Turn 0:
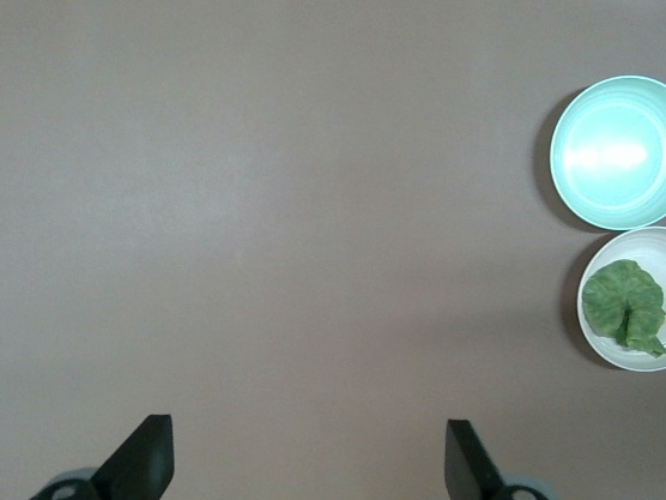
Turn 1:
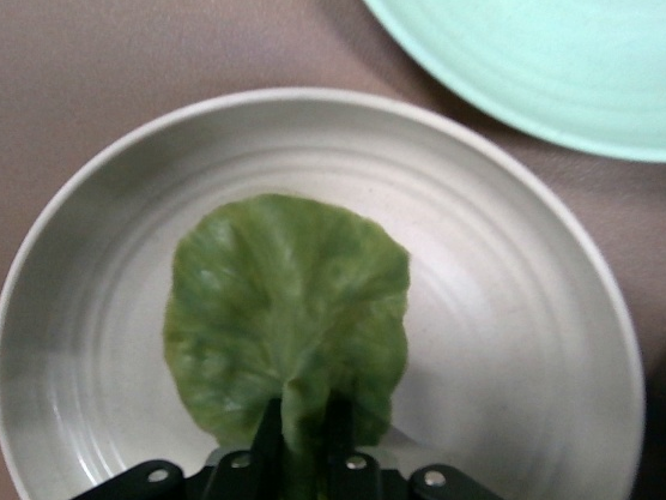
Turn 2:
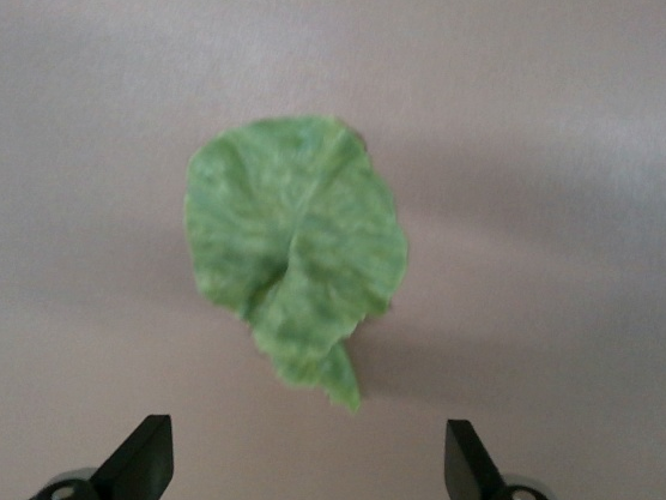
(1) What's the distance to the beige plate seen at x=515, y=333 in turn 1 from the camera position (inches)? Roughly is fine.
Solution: 6 in
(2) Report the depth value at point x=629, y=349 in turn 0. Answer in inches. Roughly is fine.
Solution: 25 in
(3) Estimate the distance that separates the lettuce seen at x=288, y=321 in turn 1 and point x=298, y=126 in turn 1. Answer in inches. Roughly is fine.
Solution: 2 in
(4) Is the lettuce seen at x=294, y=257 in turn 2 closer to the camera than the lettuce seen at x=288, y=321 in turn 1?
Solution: no
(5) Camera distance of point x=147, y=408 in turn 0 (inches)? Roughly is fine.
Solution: 26 in
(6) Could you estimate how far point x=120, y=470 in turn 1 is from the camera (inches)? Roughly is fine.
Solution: 6 in
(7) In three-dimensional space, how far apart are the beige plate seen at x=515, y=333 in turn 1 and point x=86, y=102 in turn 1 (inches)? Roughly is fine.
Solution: 6 in
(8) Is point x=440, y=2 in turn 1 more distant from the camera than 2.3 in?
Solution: yes
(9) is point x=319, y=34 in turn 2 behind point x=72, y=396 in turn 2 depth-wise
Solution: no
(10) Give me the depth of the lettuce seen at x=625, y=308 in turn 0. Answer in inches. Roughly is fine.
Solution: 25 in
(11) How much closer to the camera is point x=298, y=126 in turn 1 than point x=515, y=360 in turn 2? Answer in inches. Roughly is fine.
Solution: 4 in
